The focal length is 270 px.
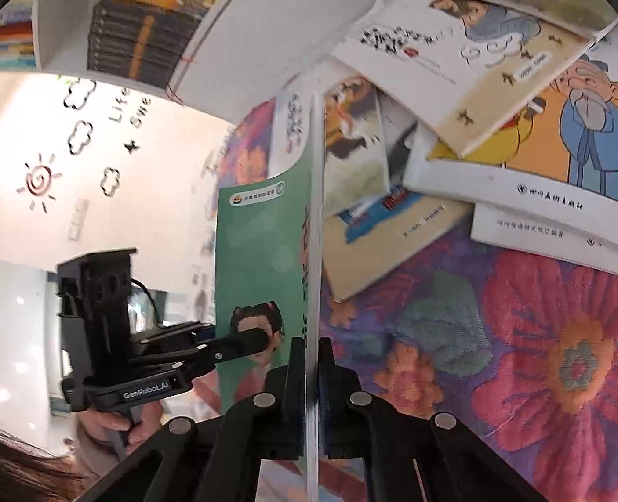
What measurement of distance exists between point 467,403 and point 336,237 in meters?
0.142

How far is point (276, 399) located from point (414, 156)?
15.5 cm

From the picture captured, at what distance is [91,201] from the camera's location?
47.80 inches

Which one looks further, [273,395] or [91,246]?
[91,246]

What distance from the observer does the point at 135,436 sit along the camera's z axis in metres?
0.145

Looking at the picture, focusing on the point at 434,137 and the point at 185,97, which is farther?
the point at 185,97

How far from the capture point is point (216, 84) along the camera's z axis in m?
0.500

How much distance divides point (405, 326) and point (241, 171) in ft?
1.118

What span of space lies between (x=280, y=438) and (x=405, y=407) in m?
0.099

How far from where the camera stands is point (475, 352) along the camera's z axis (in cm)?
10.9

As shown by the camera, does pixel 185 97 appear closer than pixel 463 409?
No

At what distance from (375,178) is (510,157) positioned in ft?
0.315

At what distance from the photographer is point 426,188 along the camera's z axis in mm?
147

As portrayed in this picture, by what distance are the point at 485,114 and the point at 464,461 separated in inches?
6.15

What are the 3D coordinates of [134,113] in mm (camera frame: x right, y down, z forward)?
(-1170, -976, 1380)

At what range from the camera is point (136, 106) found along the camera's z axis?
138.2 cm

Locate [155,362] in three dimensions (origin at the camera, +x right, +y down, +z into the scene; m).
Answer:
(-0.098, 0.069, 0.141)

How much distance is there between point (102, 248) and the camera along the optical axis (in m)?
1.245

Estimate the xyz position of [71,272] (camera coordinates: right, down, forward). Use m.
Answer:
(-0.155, 0.010, 0.125)

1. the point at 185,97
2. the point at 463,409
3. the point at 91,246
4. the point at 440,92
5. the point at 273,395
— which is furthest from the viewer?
the point at 91,246

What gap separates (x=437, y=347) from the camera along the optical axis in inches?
4.95

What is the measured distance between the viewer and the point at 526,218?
0.099 m

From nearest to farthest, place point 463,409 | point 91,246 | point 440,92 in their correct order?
1. point 463,409
2. point 440,92
3. point 91,246
